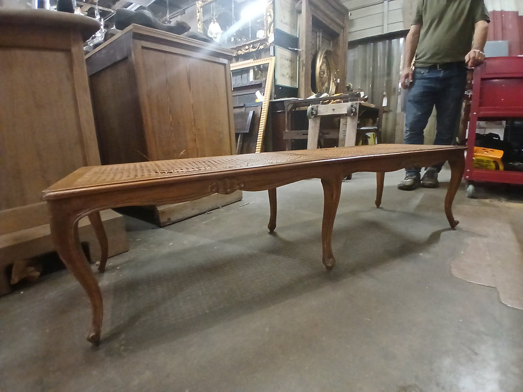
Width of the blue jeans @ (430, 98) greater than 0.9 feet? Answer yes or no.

Yes.

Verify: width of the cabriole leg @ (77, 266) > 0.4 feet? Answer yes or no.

No.

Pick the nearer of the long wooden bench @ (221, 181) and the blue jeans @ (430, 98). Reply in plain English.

Going with the long wooden bench.

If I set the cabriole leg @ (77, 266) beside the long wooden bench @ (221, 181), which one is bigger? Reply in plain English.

The bigger one is the long wooden bench.

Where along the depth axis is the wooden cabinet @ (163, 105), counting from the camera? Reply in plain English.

About 6.7 feet.

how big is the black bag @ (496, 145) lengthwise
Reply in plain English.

Approximately 1.1 feet.

